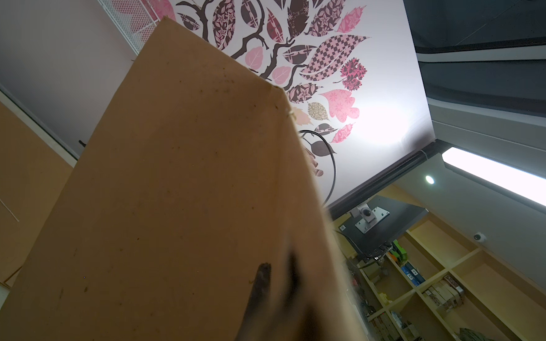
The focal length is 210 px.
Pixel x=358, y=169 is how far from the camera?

Pixel x=358, y=169 sits about 73.7 cm away.

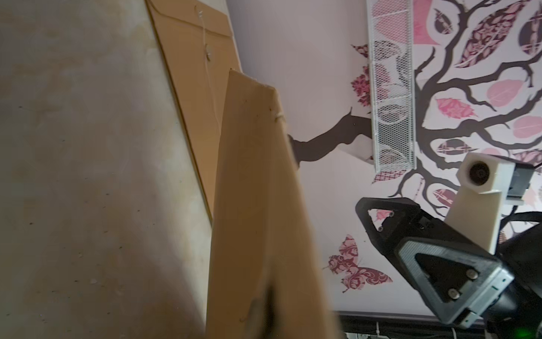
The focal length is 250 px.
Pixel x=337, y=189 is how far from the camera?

Pixel x=337, y=189 sits about 65.8 cm away.

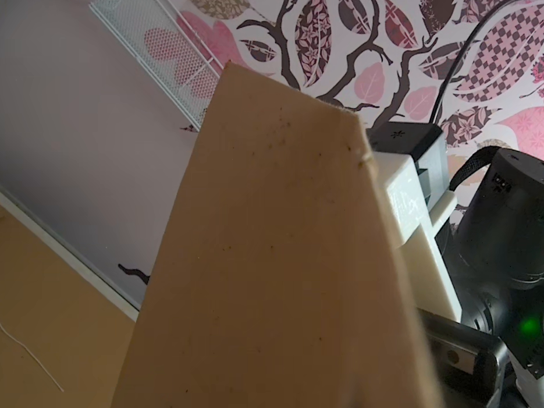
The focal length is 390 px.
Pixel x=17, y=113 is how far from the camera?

Pixel x=17, y=113 sits about 68.7 cm away.

